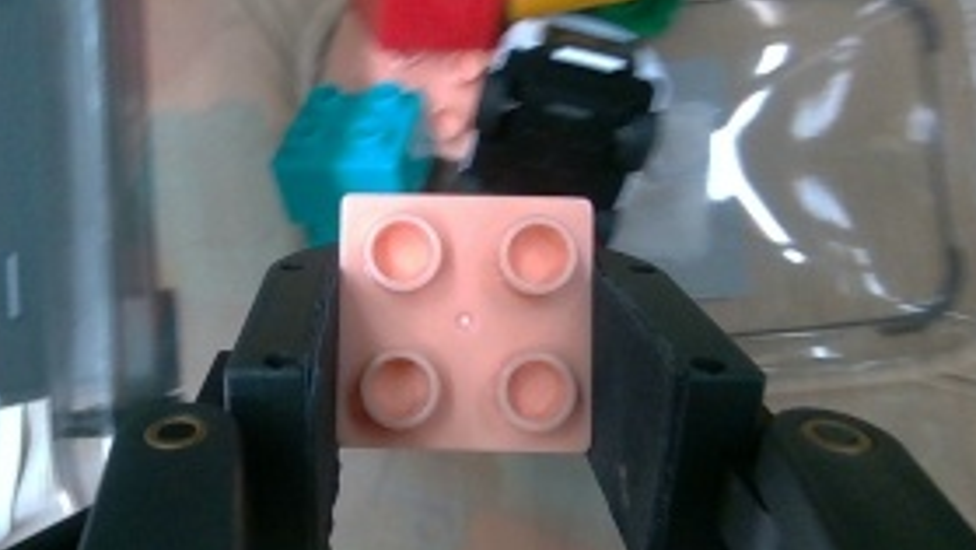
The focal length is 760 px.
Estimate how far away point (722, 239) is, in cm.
22.0
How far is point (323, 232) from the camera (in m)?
0.19
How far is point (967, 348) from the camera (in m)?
0.22
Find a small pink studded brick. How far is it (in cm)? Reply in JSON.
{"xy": [463, 285], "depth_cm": 10.4}
